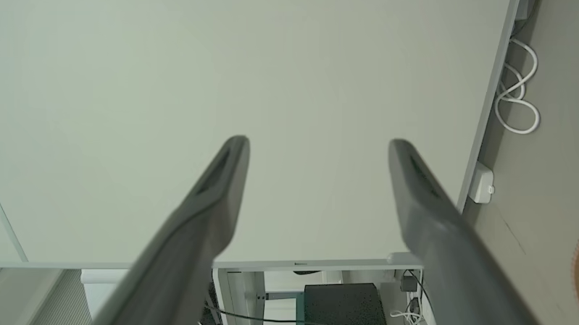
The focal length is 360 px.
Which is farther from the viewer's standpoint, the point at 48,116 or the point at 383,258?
the point at 383,258

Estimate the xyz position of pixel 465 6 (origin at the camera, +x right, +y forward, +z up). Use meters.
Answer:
(0.346, 0.644, 0.307)

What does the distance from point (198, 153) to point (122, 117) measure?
0.176 m

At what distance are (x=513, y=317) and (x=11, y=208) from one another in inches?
45.13

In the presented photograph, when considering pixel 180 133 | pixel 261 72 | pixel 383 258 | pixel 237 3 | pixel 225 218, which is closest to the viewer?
pixel 225 218

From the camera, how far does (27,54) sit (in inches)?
28.13

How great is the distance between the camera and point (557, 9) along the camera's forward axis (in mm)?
608

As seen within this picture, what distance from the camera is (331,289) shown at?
2338 mm

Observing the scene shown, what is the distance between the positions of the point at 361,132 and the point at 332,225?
0.958ft

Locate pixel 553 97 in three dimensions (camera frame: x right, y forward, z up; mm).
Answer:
(522, 642, 127)

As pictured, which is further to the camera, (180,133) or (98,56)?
(180,133)

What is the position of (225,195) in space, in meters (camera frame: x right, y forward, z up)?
(-0.015, 0.087, -0.008)

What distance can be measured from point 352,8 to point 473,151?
0.460 metres

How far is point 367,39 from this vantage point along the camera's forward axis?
685 millimetres

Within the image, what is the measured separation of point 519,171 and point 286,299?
1.778 metres

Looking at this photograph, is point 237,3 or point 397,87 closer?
point 237,3

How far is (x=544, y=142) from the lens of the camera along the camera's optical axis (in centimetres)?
67.7

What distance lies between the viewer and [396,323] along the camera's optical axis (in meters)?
1.897

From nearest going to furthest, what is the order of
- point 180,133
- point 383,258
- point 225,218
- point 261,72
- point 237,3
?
point 225,218
point 237,3
point 261,72
point 180,133
point 383,258

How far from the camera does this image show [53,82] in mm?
747

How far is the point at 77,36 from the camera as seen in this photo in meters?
0.695

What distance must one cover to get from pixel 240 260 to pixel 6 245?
2.045ft

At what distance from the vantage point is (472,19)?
0.656 m
